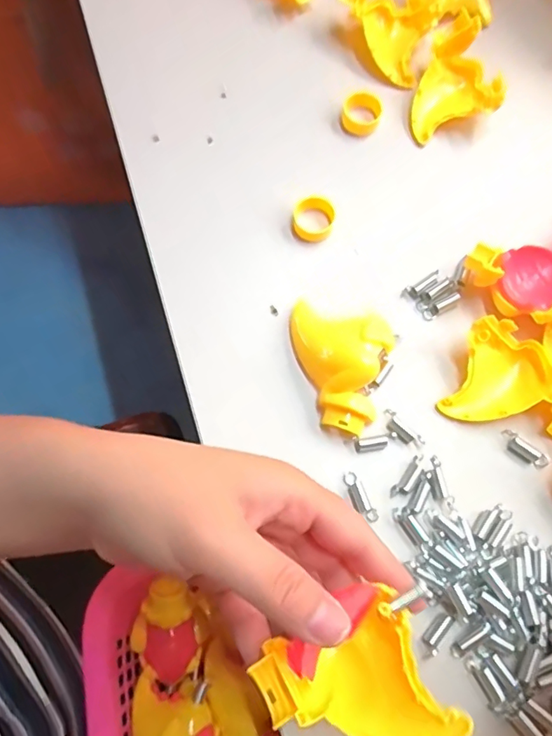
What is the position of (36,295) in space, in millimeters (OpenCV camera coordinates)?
(-621, -189, 1303)

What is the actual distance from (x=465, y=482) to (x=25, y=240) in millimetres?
1243

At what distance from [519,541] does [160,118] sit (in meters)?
0.34

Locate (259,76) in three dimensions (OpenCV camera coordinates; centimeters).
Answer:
(-1.2, -20.1, 34.5)

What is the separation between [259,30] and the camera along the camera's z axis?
0.35 metres

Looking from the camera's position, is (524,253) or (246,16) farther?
(246,16)

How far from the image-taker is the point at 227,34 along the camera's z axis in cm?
35.3

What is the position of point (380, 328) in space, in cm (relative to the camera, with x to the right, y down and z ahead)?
(5.8, -2.2, 28.0)

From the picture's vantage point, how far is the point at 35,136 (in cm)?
89.5

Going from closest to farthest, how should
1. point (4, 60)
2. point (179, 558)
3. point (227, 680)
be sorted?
1. point (179, 558)
2. point (227, 680)
3. point (4, 60)

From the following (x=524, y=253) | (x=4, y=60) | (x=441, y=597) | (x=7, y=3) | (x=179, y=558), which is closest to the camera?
(x=179, y=558)

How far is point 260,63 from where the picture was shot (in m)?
0.35

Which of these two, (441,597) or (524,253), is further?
(524,253)

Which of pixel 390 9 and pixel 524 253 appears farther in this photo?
pixel 390 9

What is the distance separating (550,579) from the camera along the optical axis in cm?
25.6

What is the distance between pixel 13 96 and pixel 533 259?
881mm

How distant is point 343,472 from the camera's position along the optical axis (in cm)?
27.6

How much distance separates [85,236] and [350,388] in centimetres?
112.4

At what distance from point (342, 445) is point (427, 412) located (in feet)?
0.17

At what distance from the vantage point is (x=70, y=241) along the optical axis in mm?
1226

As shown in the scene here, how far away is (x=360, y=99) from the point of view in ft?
1.07

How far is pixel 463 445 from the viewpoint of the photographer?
27.8 cm

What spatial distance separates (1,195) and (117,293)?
35.4cm
